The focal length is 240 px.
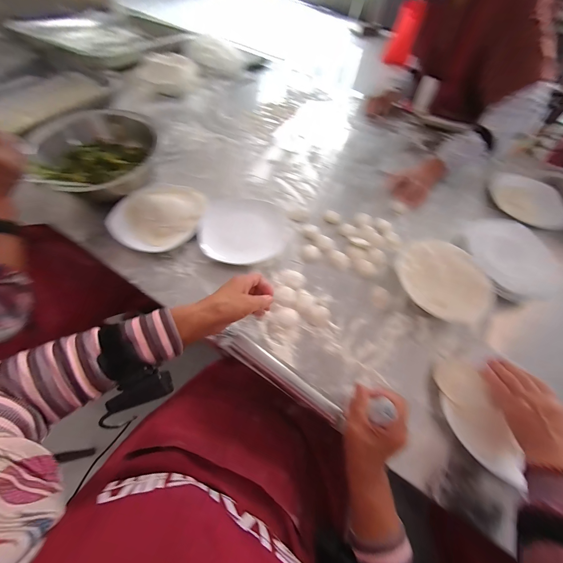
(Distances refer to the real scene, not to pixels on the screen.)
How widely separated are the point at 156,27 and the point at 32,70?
1.570 feet

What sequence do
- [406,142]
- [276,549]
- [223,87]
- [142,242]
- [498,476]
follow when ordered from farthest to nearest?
[223,87], [406,142], [142,242], [498,476], [276,549]

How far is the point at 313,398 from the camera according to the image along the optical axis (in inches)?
14.67

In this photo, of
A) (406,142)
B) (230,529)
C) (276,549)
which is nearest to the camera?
(230,529)

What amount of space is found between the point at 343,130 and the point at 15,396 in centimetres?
96.6

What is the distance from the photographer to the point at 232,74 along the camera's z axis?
0.893 metres

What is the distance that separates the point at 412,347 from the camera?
0.448 meters

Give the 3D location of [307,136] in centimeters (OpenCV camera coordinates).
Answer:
(8.5, -46.8, 78.5)

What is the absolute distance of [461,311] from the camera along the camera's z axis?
0.458m

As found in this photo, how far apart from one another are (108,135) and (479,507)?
3.363ft

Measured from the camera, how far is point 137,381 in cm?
29.4

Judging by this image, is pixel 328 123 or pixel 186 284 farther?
pixel 328 123

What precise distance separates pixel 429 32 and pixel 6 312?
1.233 m

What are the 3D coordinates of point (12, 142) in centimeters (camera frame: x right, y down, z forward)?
(-45.8, -23.8, 41.5)

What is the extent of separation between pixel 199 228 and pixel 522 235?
71.3cm

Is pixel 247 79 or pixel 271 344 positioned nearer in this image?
pixel 271 344

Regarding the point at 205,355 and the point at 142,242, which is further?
the point at 205,355

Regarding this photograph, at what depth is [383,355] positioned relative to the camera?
439 millimetres

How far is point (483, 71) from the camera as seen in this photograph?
25.16 inches

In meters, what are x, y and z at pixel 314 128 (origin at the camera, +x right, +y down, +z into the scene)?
(0.107, -0.497, 0.791)

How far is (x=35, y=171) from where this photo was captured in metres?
0.530

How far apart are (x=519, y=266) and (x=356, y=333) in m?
0.409

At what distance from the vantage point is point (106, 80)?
2.539 feet
